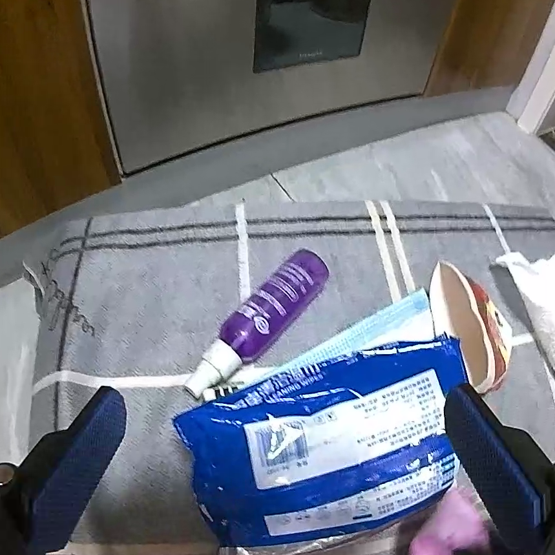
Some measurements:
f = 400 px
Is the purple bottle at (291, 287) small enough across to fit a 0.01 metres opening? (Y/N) N.
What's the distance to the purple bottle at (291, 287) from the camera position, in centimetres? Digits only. 27
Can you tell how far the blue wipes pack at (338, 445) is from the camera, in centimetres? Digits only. 20
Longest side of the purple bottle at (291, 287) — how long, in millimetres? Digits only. 127
